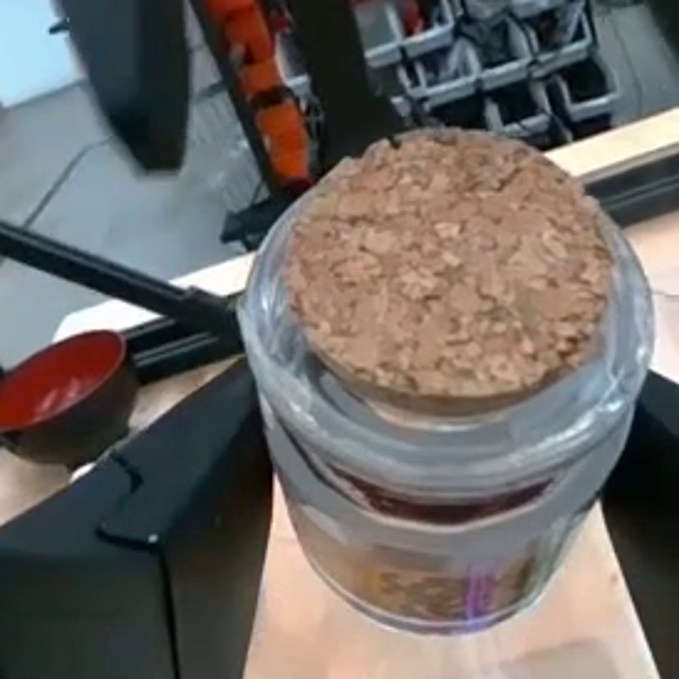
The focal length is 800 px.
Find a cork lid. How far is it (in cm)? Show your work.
Location: (449, 254)
Opposite edges: (283, 273), (610, 273)
Size in the image = 610 - 283 = 327 px
Real size ≈ 3.0 cm
Depth = focal length * real size / size in the image = 800 * 3.0 / 327 = 7.3 cm
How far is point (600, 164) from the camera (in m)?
0.729
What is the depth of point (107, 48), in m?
0.076
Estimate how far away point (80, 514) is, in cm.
6.3
